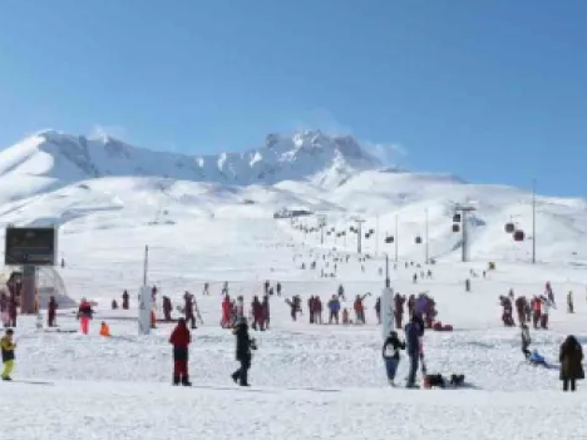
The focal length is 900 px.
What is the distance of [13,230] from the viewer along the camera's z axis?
4274 cm

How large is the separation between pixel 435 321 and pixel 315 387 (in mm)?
16388

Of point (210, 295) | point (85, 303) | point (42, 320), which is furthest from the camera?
point (210, 295)

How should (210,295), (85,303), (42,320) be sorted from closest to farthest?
(85,303)
(42,320)
(210,295)

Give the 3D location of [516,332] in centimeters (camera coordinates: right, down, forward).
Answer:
(773, 393, 3102)

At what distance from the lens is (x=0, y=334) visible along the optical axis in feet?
92.8

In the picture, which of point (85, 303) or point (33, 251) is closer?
point (85, 303)

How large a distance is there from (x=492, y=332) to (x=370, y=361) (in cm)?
864

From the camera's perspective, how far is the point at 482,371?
75.5 feet

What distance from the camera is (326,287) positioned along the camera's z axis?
5298cm

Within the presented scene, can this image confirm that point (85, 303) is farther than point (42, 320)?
No

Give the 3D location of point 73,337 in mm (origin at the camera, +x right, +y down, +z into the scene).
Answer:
(-6793, 3661, 27914)

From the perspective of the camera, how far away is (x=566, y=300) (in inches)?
1929

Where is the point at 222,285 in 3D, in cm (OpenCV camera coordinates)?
(-433, 403, 5534)

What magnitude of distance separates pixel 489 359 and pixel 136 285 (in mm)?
33492

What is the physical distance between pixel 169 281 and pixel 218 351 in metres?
32.2

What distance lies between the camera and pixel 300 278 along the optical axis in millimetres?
58877

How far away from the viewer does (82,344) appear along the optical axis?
85.3 feet

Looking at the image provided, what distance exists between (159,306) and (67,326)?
11.2 metres

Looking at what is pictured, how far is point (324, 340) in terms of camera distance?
93.3ft

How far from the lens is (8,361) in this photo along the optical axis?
18.2m

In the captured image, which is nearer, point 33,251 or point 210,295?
point 33,251

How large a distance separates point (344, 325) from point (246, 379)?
58.4 feet
